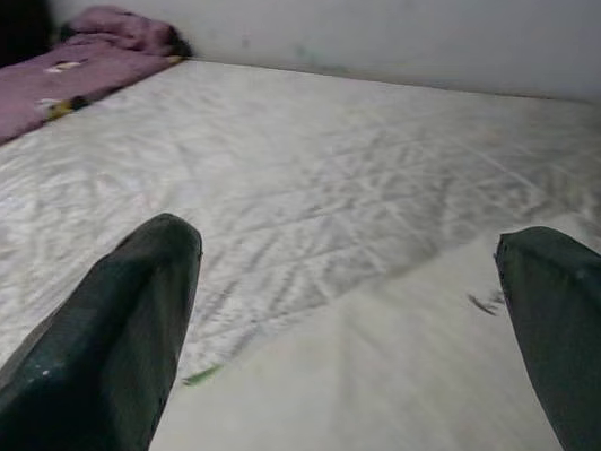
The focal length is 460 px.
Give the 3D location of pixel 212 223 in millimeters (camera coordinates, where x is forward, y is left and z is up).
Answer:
(757, 143, 4)

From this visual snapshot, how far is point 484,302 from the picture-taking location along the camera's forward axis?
380mm

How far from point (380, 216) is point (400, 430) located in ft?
1.617

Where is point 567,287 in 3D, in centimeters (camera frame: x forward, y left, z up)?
(7.5, -4.4, -1.0)

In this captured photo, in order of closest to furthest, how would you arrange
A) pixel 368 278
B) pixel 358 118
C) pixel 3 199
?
1. pixel 368 278
2. pixel 3 199
3. pixel 358 118

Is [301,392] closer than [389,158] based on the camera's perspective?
Yes

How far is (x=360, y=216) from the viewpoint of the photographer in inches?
29.99

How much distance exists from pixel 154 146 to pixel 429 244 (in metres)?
0.624

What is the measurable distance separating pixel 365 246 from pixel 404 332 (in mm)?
336

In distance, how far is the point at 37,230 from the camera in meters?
0.766

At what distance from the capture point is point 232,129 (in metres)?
1.050

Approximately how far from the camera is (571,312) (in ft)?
0.242

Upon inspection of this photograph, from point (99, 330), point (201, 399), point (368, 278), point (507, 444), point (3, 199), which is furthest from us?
point (3, 199)

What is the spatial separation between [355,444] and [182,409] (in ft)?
0.484

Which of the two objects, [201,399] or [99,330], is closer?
[99,330]

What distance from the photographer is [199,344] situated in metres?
0.558

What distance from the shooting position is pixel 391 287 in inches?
17.25

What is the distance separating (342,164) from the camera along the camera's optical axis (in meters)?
0.900

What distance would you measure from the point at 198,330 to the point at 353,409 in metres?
0.310

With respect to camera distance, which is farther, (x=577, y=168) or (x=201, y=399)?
(x=577, y=168)

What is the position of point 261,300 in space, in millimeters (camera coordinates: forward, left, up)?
(613, 52, -99)

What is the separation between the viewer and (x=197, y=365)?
533 millimetres

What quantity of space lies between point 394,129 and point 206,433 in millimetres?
826
